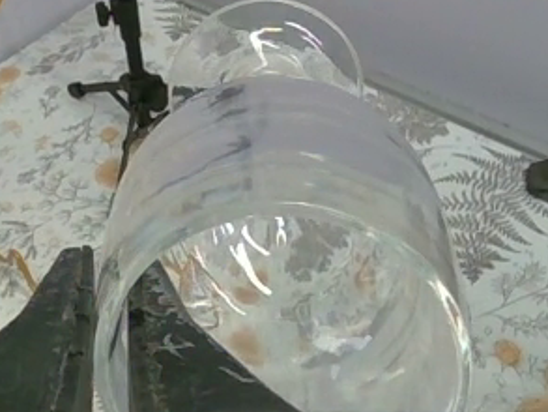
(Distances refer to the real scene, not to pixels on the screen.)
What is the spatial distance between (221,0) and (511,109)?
0.369 m

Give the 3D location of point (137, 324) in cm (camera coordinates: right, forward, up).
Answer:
(-1.8, 10.5, -1.6)

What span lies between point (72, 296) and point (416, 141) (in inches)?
27.01

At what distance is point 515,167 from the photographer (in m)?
0.754

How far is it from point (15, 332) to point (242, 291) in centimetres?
6.6

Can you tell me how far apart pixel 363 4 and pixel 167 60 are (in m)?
0.214

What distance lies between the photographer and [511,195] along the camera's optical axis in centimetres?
73.1

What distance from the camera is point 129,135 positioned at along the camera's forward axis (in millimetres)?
743

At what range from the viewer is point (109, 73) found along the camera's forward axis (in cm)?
85.1

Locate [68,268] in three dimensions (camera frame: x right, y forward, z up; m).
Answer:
(-0.033, 0.127, -0.010)

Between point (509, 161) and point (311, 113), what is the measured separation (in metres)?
0.635

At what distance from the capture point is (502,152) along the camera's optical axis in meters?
0.766

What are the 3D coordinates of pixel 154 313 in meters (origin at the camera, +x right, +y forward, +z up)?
(-0.017, 0.109, -0.015)

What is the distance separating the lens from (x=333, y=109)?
0.161 metres

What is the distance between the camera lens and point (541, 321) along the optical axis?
643 mm

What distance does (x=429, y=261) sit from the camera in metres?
0.141

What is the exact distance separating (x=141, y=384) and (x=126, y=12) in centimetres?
61.9

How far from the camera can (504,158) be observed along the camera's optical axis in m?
0.762
